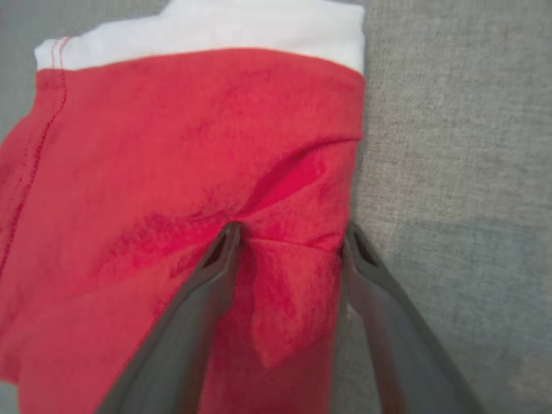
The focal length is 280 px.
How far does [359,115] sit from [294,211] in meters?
0.042

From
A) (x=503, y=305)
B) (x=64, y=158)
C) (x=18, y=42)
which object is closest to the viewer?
(x=503, y=305)

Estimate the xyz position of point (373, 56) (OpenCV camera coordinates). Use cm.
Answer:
(3.6, -5.6, 10.4)

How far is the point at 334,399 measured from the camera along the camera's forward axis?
0.095 meters

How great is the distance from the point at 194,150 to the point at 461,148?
103 millimetres

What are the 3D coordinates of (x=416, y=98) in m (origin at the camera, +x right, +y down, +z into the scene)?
(0.048, -0.037, 0.095)

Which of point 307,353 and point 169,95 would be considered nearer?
point 307,353

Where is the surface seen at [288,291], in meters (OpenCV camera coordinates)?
(0.004, 0.029, 0.098)

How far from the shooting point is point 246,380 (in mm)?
97

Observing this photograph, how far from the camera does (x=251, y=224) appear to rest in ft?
0.358

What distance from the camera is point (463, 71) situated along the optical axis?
0.294ft

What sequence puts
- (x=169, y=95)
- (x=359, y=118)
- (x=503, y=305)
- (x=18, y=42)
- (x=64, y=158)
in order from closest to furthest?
1. (x=503, y=305)
2. (x=359, y=118)
3. (x=169, y=95)
4. (x=64, y=158)
5. (x=18, y=42)

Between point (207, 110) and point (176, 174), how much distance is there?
0.032 metres

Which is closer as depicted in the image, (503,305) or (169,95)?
(503,305)

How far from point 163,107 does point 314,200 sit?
9.2 cm

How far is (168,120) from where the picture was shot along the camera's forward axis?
13.6 cm

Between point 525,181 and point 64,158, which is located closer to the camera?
point 525,181

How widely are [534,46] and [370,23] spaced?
5.3 cm

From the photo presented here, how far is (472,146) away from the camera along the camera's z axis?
3.38 inches

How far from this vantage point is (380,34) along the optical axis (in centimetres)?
10.3

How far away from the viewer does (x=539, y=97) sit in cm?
8.0

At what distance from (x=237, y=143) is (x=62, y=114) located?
0.132 metres

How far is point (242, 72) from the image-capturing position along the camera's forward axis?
122mm
